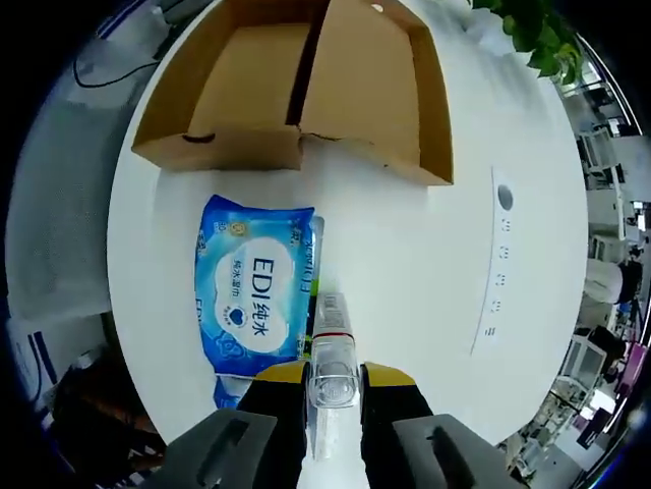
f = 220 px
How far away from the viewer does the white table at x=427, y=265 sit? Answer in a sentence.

The white table at x=427, y=265 appears at a camera distance of 23.9 centimeters.

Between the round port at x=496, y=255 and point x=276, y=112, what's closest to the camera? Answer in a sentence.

Looking at the round port at x=496, y=255 and point x=276, y=112, the camera sits closer to point x=276, y=112.

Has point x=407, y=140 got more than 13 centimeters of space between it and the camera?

Yes

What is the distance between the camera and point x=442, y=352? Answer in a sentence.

The distance from the camera to point x=442, y=352 is 25.8 centimeters.

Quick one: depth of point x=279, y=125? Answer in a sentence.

The camera is separated from point x=279, y=125 by 11.8 centimeters.

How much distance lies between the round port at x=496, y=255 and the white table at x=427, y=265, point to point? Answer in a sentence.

As the crow flies, the round port at x=496, y=255 to the white table at x=427, y=265 is 13.2 centimeters.

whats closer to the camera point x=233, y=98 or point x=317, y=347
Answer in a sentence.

Between point x=233, y=98 and point x=317, y=347, the one that comes first in depth is point x=317, y=347.

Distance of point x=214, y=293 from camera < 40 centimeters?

Yes

